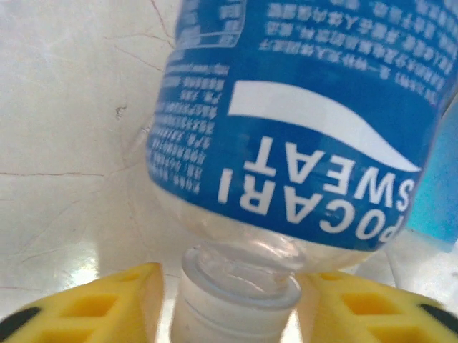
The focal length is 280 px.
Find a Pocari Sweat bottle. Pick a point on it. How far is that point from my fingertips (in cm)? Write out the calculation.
Where the fingertips would meet: pixel (227, 278), depth ≈ 9.3 cm
Pocari Sweat bottle: pixel (301, 107), depth ≈ 5.5 cm
Ahead = object depth - fingertip depth = 5.5 - 9.3 = -3.8 cm
Right of the fingertips ≈ 1.4 cm
Down from the fingertips ≈ -4.8 cm
Total distance = √(ahead² + right² + down²) = √((-3.8)² + 1.4² + (-4.8)²) = 6.3 cm
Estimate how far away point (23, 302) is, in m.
0.10
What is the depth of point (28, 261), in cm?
9.4
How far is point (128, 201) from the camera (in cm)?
9.8
